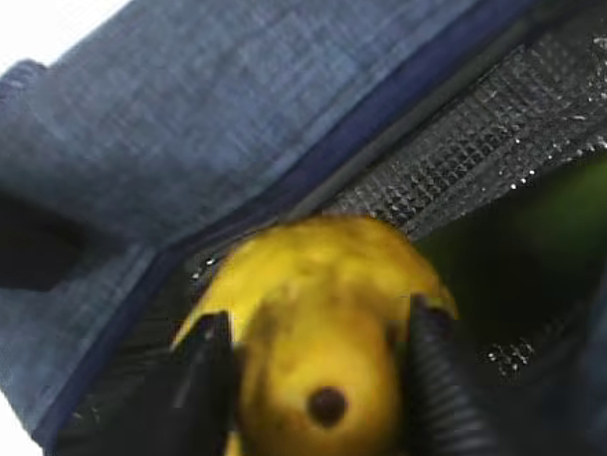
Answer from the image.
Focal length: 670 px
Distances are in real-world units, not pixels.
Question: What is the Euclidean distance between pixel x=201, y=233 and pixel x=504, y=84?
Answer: about 19.0 cm

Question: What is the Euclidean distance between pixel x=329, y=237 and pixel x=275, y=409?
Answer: about 3.7 cm

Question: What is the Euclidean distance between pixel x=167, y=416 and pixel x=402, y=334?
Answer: about 4.7 cm

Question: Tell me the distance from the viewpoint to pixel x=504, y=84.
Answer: about 29.2 cm

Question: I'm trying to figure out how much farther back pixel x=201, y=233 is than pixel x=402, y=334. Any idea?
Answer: about 3.5 cm

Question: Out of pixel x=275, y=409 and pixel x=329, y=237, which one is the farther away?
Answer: pixel x=329, y=237

